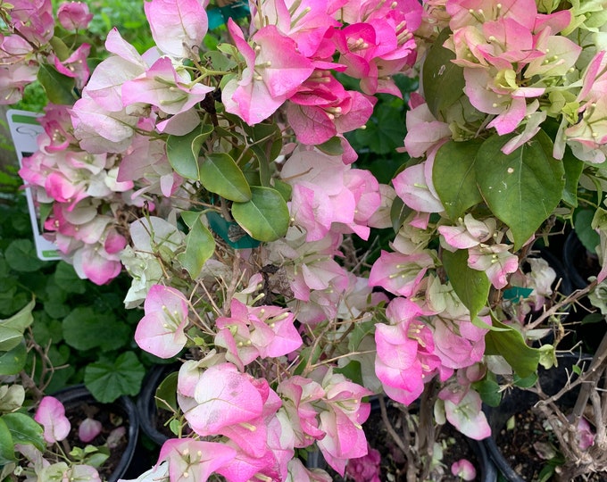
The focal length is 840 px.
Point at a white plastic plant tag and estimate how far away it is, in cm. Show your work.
Position in the image: (26, 148)
Edge pixels: (19, 111), (45, 259)
Size in pixels = √((45 − 19)² + (259 − 111)²) = 150 px
Physical size ≈ 13.6 cm
Depth = focal length × physical size / size in pixels = 840 × 13.6 / 150 = 76.2 cm
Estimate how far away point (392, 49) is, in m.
0.543
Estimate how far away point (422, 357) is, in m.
0.594
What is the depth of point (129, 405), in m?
0.820
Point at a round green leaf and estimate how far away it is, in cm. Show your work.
Position in the image: (519, 183)
Edge pixels: (508, 136), (532, 235)
Size in pixels = √((532 − 508)² + (235 − 136)²) = 102 px
Physical size ≈ 6.5 cm
Depth = focal length × physical size / size in pixels = 840 × 6.5 / 102 = 53.5 cm
